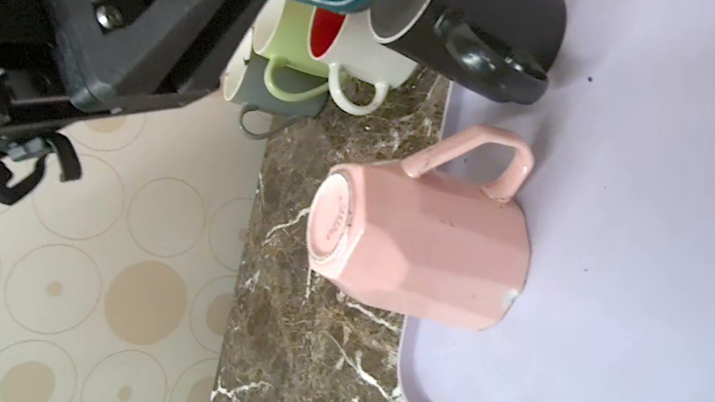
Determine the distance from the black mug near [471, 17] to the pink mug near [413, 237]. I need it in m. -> 0.118 meters
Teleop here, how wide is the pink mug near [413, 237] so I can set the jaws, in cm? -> 12.2 centimeters
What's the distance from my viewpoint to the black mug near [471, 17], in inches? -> 11.5 inches
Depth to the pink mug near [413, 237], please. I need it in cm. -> 26.6 centimeters
